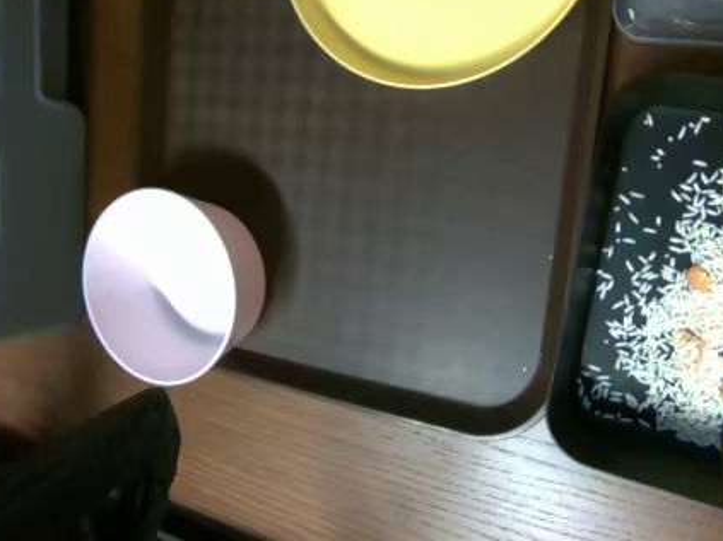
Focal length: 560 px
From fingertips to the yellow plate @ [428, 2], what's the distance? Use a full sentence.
From the end effector fingertips to the yellow plate @ [428, 2] it is 10.6 inches.
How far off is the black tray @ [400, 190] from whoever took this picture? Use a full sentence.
The black tray @ [400, 190] has a depth from the camera of 12.7 inches.
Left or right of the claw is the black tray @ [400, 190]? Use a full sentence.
With the gripper as reference, the black tray @ [400, 190] sits to the left.
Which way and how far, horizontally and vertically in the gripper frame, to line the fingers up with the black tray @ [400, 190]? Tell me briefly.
Shift 0.9 inches left and 1.6 inches down.
